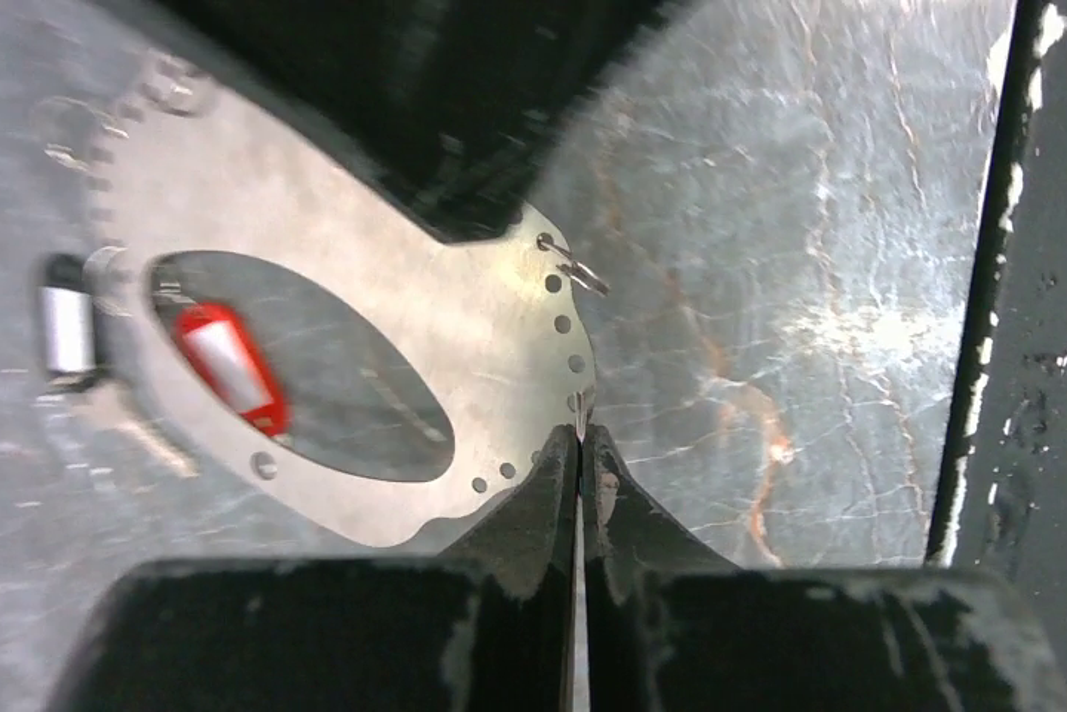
[request] Which of the black-tagged key at (64, 325) or the red-tagged key at (225, 365) would come nearer the other if slid rightward in the camera's view?
[reply] the black-tagged key
[request] If you trim the photo inward from its right edge, which gets cut off first, the red-tagged key at (225, 365) or the black-tagged key at (64, 325)?
[reply] the red-tagged key
